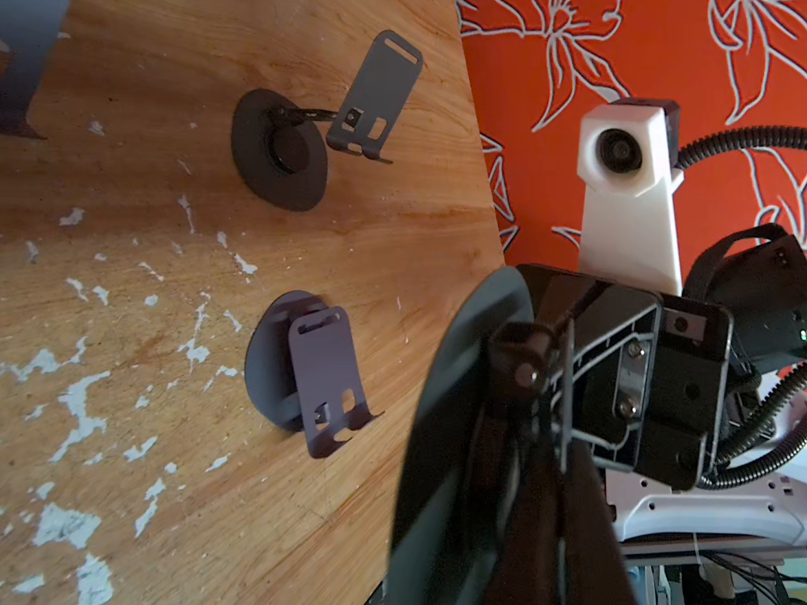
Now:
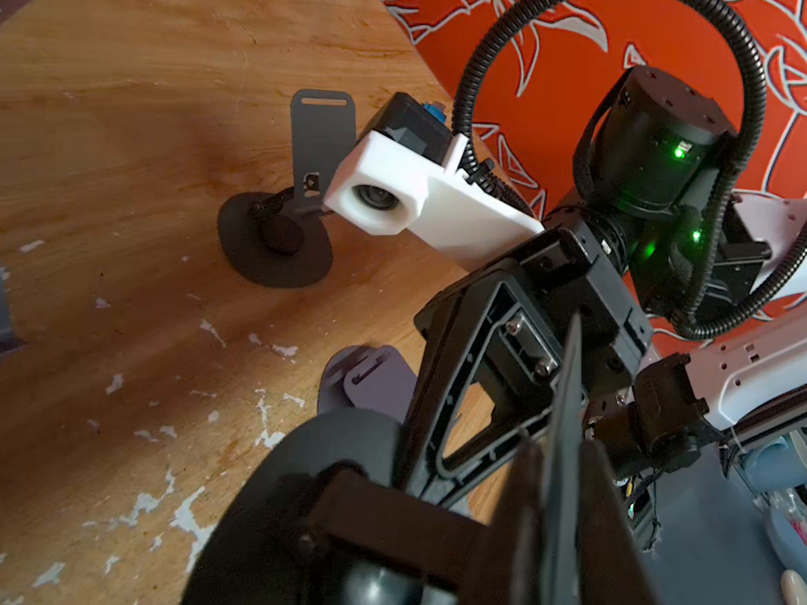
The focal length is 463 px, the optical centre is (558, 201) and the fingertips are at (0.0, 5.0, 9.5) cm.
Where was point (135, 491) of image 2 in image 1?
[39, 344]
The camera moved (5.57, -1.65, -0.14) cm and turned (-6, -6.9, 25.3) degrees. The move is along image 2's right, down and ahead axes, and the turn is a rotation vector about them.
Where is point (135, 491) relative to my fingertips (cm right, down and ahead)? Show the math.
Same point in image 1: (39, 344)
Lens distortion: small
Corrected for the turn = (39, 344) rotated by (6, 6.9, -25.3) degrees = (249, 447)
Disparity in x = 249 - 135 = 114 px
Pixels from centre = 249 - 558 = -309 px
Depth = (focal length * move right - pixels from centre * move ahead) / disparity = (463 * 5.57 - (-309) * (-0.14)) / 114 = (2578.91 - 43.26) / 114 = 2535.65 / 114 = 22.2 cm
Right of the camera: about -20.4 cm
Down from the camera: about 13.0 cm
Offset = (right, down, depth) - fingertips = (-20.4, 13.0, 22.2) - (0.0, 5.0, 9.5) = (-20.4, 8.0, 12.7) cm
Between the fingers? no
